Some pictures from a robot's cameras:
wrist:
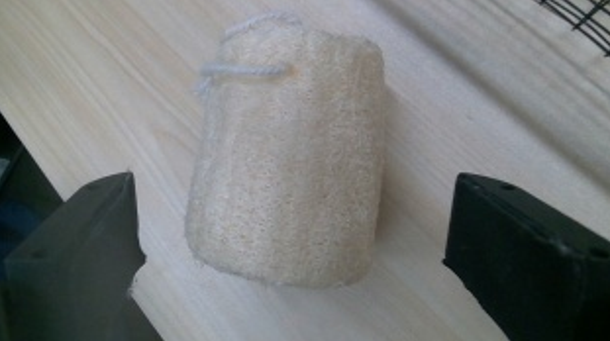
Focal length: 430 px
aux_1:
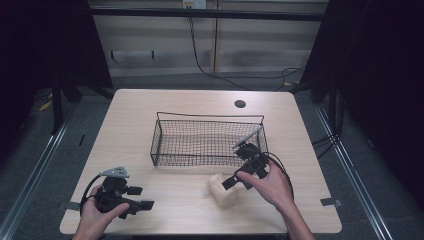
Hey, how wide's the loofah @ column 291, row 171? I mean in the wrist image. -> 0.059 meters
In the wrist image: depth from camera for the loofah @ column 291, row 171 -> 0.124 meters
